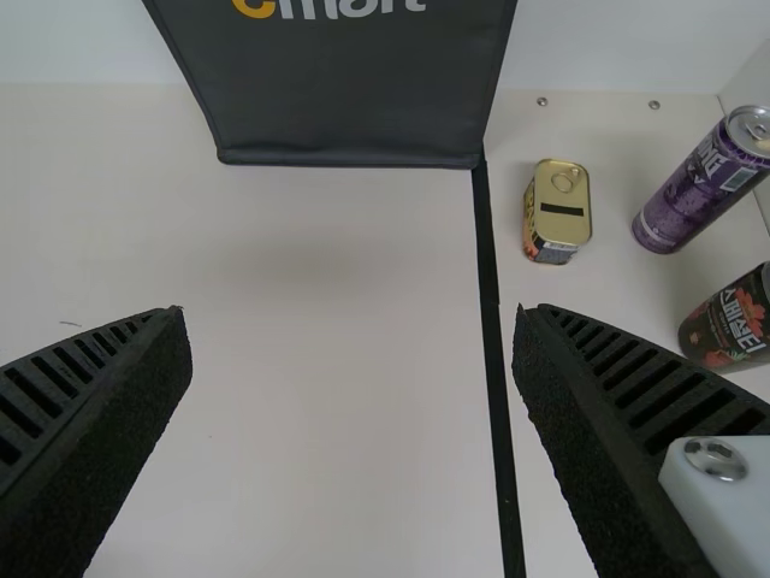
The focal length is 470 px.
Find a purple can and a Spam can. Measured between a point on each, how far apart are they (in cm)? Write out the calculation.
Purple can: at (728, 163), depth ≈ 37.9 cm
Spam can: at (557, 198), depth ≈ 47.0 cm
Gap in the image plane ≈ 10.7 cm
Depth gap = 47.0 - 37.9 = 9.1 cm
Total distance = √(gap in the image plane² + depth gap²) = √(10.7² + 9.1²) = 14.0 cm
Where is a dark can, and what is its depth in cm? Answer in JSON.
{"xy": [723, 334], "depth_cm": 39.2}
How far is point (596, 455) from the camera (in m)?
0.073
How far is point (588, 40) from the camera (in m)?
0.537
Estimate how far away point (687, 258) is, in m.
0.497
